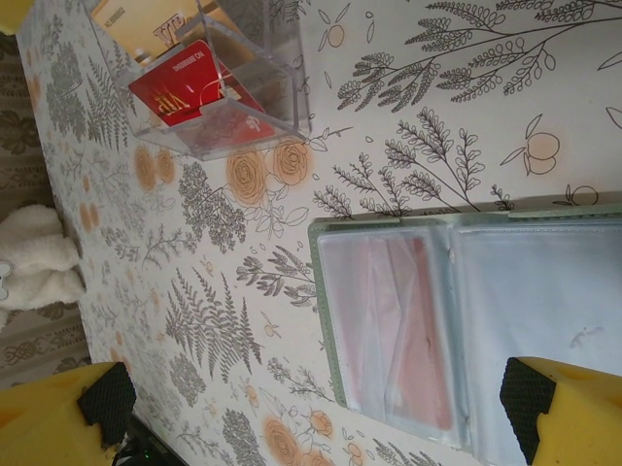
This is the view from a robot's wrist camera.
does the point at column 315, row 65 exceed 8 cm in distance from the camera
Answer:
Yes.
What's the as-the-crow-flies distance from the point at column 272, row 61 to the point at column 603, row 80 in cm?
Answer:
Around 13.1 cm.
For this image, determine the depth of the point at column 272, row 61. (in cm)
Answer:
Around 18.0 cm.
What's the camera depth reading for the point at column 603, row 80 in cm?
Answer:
Around 10.9 cm.
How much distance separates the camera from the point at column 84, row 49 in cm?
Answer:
Around 37.4 cm.
